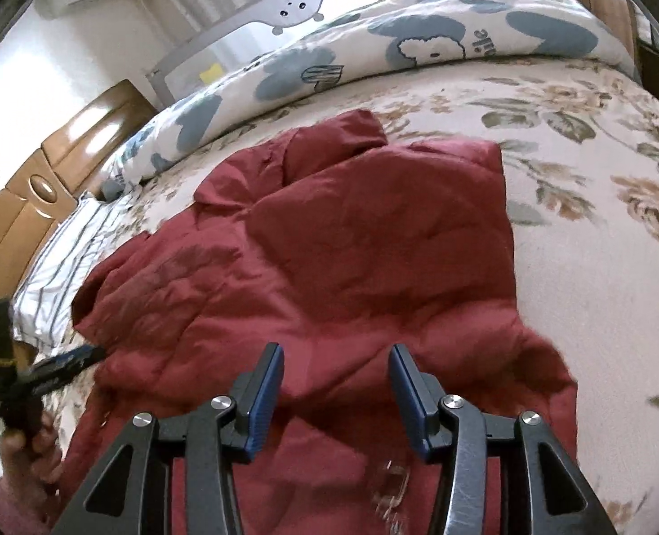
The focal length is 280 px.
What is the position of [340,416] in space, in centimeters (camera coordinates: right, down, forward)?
(0.5, 7.8, 12.9)

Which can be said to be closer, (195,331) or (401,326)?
(401,326)

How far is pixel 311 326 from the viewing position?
0.529 ft

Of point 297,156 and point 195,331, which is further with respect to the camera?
point 297,156

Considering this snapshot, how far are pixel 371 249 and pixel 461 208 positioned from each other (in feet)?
0.202

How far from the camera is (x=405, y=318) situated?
5.71 inches

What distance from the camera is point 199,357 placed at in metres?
0.159

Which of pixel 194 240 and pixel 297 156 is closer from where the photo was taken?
pixel 194 240

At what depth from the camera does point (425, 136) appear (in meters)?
0.312

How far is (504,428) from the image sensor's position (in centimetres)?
6.2

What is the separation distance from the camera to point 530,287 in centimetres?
15.8

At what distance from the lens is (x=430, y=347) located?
12.3 centimetres

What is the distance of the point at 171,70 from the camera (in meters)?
1.111

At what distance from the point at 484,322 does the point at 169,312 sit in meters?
0.210

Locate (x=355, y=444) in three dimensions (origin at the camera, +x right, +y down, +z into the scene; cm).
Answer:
(1.3, 8.9, 11.9)

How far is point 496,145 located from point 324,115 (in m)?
0.389

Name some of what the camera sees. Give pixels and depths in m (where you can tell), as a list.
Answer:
- wooden headboard (35,195)
- jacket (349,249): 0.172 m
- striped pillow (57,262)

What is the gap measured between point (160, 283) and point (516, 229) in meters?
0.298
